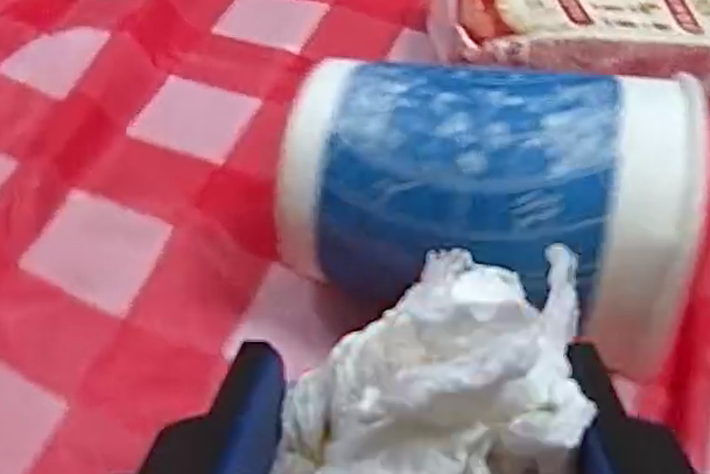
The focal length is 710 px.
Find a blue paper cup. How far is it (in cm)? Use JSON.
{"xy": [403, 160], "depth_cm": 13.7}
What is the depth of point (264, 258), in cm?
17.8
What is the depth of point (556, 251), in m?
0.126
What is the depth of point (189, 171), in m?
0.194
